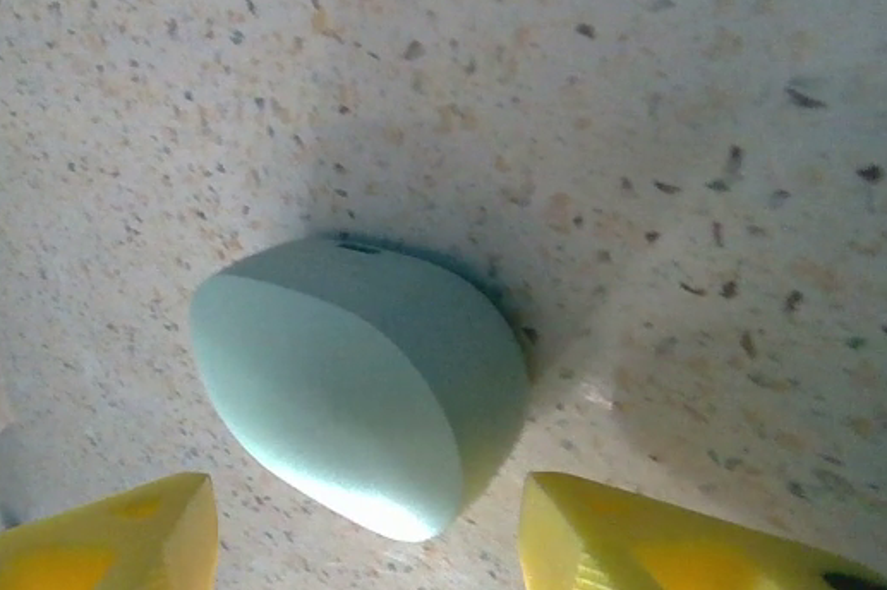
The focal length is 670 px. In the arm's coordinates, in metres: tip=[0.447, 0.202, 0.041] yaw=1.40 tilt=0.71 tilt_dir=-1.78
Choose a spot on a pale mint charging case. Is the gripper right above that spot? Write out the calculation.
Pale mint charging case: at (356, 407)
Going straight down, the gripper lands at: (383, 492)
Gap right in the picture ≈ -0.004 m
Gap up in the picture ≈ 0.012 m
Picture right, in the arm's axes = (cos(yaw), sin(yaw)) = (cos(1.40), sin(1.40)) = (0.170, 0.985)
Picture up, in the arm's axes = (-sin(yaw), cos(yaw)) = (-0.985, 0.170)
Move = gap right × picture right + gap up × picture up = -0.004 × (0.170, 0.985) + 0.012 × (-0.985, 0.170) = (-0.013, -0.002) m
Target = tip + move = (0.447, 0.202) + (-0.013, -0.002) = (0.434, 0.200) m
Distance to move = √((-0.013)² + (-0.002)²) = 0.013 m
Lined up (within 0.02 m)? 0.013 < 0.02, so yes
